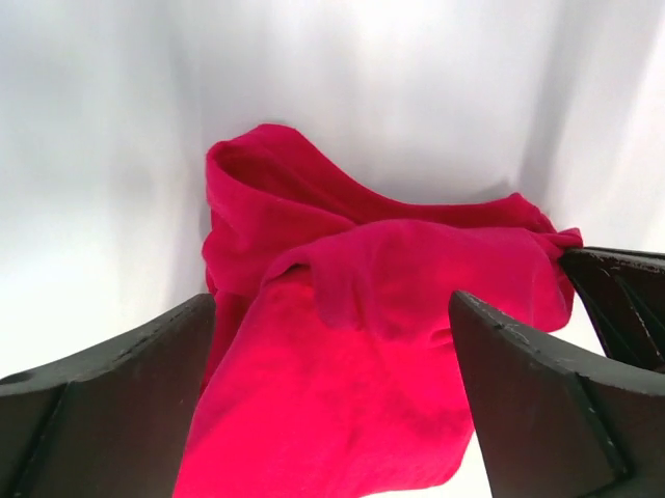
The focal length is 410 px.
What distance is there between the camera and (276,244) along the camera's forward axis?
0.17 m

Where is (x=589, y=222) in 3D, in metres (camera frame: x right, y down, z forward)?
(0.180, -0.021, 0.286)

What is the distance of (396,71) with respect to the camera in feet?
0.65

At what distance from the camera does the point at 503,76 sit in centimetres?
21.9

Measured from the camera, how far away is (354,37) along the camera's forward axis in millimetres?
185

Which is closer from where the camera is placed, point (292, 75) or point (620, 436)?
point (620, 436)

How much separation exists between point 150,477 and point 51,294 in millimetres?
119

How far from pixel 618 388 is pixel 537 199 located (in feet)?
0.73

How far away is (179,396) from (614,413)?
104 mm

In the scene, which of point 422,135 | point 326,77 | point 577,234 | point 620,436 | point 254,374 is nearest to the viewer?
point 620,436

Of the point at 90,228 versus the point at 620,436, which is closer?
the point at 620,436

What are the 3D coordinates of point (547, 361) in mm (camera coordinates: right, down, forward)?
(44, 23, 84)

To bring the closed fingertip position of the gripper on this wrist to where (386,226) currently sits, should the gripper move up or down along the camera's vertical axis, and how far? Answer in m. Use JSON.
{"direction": "up", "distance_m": 0.028}

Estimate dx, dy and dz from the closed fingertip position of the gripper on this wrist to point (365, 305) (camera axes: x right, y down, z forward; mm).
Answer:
(14, 4, 14)

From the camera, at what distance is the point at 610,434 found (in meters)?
0.06

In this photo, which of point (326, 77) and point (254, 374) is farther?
point (326, 77)

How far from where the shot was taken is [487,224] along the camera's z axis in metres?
0.24

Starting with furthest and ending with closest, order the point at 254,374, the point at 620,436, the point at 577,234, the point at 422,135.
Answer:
the point at 577,234, the point at 422,135, the point at 254,374, the point at 620,436

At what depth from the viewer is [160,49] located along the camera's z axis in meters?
0.16

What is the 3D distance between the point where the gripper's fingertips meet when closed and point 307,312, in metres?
0.02

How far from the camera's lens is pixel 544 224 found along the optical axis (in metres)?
0.25

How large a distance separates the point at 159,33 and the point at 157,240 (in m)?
0.09

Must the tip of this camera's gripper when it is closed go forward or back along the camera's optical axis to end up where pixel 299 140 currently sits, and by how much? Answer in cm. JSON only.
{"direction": "forward", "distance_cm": 3.3}

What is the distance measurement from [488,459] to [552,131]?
20.6 centimetres

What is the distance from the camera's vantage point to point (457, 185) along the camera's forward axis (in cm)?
23.3

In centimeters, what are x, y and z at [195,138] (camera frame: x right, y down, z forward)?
(-6.1, -5.0, 17.6)

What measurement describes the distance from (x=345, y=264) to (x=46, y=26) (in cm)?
14.0
